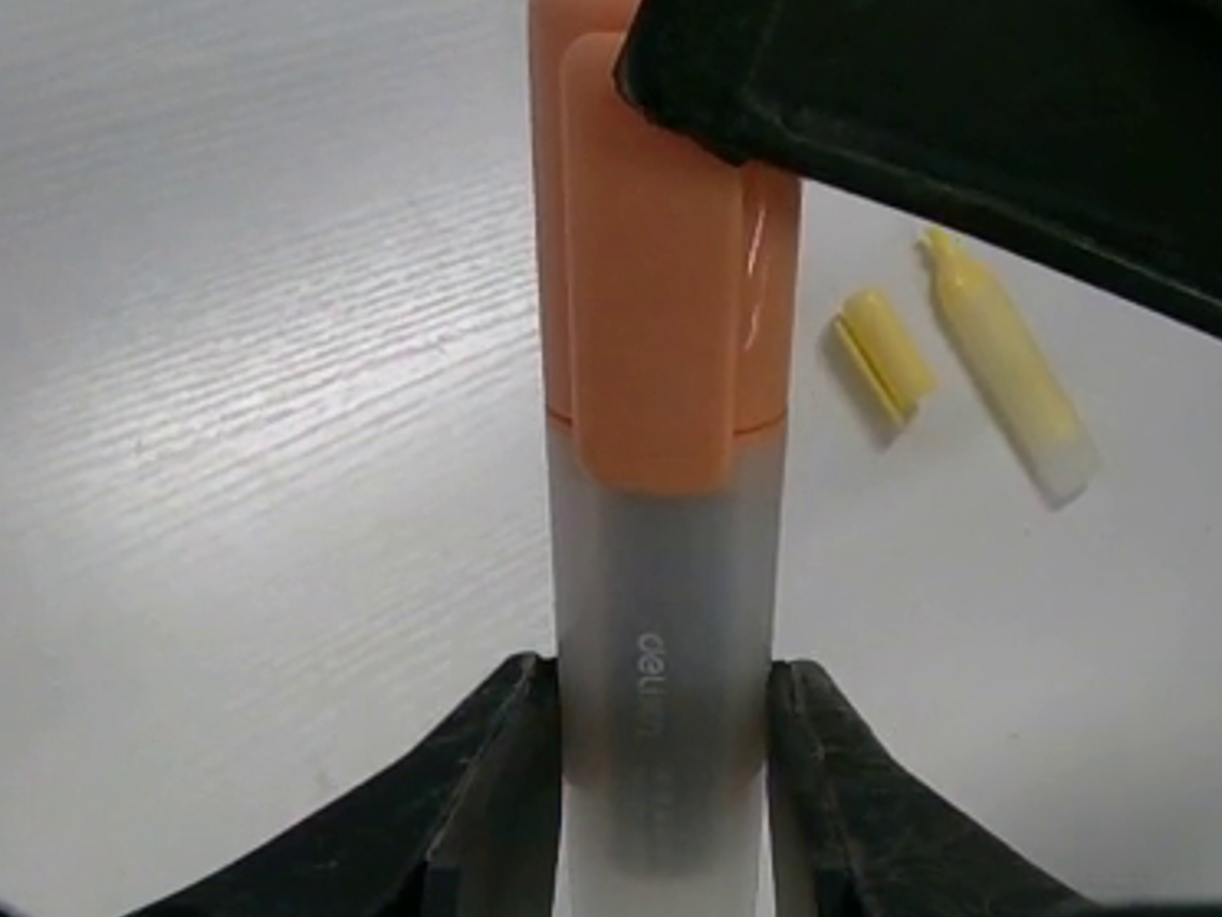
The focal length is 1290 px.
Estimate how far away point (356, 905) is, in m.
0.078
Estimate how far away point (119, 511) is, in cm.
31.9
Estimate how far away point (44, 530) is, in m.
0.311
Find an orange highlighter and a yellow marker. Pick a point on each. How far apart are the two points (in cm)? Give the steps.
Orange highlighter: at (665, 244), depth ≈ 10.9 cm
Yellow marker: at (872, 327), depth ≈ 41.0 cm
Gap across the image ≈ 6.9 cm
Depth gap = 41.0 − 10.9 = 30.1 cm
Distance = √(gap across the image² + depth gap²) = √(6.9² + 30.1²) = 30.9 cm
